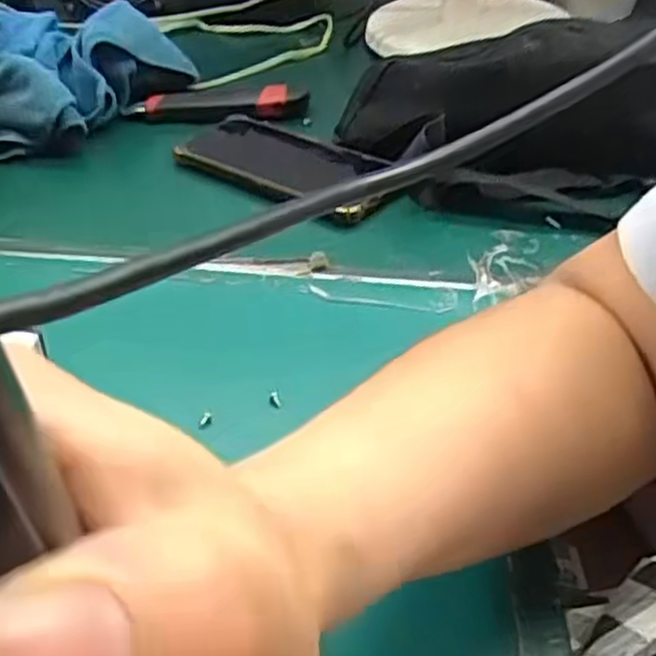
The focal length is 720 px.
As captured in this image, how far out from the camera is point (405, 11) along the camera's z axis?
0.79m

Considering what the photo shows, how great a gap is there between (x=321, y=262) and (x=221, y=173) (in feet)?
0.47

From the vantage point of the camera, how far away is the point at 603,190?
0.55m

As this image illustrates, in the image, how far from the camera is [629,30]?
571 millimetres

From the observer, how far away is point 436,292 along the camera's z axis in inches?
17.49

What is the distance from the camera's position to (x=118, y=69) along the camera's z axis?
62.0cm

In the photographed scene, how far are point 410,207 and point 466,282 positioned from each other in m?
0.09

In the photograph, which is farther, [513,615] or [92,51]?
[92,51]

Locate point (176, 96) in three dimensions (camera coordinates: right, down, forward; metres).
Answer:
(-0.137, -0.200, 0.639)

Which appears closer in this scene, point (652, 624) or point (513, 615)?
point (513, 615)

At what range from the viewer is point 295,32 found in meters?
0.80

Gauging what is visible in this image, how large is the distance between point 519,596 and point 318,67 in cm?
58.5

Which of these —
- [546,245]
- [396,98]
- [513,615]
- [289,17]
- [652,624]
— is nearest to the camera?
[513,615]

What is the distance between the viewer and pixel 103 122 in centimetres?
62.4

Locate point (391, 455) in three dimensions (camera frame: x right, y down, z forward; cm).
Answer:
(1.6, 3.5, 20.1)

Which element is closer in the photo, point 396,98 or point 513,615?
point 513,615

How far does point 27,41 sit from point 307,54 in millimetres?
280

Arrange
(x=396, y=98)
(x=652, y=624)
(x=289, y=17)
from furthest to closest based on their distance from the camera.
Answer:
1. (x=289, y=17)
2. (x=396, y=98)
3. (x=652, y=624)

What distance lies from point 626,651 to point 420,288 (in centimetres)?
23.9

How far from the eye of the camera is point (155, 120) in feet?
2.06

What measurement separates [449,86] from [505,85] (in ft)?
0.13

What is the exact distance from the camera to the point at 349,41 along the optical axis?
2.535 feet

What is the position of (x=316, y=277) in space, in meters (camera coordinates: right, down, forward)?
(-0.011, -0.029, 0.450)
